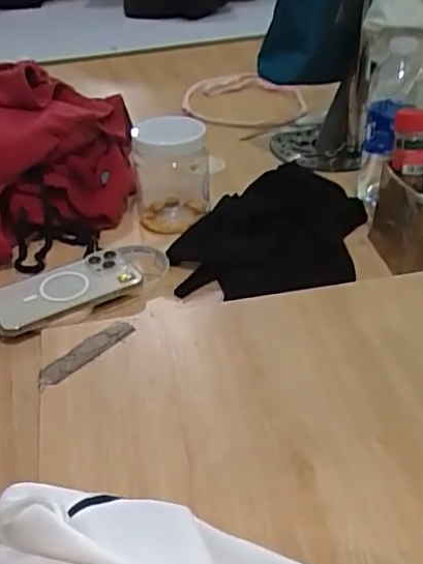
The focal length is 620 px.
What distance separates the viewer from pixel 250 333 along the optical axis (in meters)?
0.559

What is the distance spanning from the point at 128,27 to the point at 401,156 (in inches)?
48.47

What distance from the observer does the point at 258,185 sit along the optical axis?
742 millimetres

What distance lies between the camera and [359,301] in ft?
1.939

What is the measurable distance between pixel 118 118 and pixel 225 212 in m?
0.199

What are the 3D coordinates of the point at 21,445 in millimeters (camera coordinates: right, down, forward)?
(-157, 135, 501)

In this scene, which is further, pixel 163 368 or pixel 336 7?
pixel 336 7

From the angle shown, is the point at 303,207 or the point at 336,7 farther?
the point at 336,7

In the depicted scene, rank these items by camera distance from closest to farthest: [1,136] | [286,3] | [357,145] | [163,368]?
[163,368] → [1,136] → [286,3] → [357,145]

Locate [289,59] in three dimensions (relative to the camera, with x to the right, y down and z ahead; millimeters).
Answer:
(103, -295, 831)

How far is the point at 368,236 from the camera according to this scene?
777 mm

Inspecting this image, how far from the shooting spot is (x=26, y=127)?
750 millimetres

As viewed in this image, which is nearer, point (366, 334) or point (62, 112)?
point (366, 334)

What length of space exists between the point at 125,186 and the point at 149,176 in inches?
1.47

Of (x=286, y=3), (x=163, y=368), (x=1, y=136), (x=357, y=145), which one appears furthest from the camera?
(x=357, y=145)

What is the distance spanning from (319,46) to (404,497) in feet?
2.088

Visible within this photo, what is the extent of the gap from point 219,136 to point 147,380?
1.950 feet

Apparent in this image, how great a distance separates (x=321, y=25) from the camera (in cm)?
86.6

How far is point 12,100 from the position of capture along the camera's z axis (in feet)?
2.536

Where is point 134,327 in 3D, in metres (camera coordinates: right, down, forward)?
(-0.072, 0.043, 0.574)

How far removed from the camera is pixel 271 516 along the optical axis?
420 mm

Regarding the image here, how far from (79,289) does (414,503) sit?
40.3 cm

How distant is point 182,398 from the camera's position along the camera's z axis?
1.632 feet
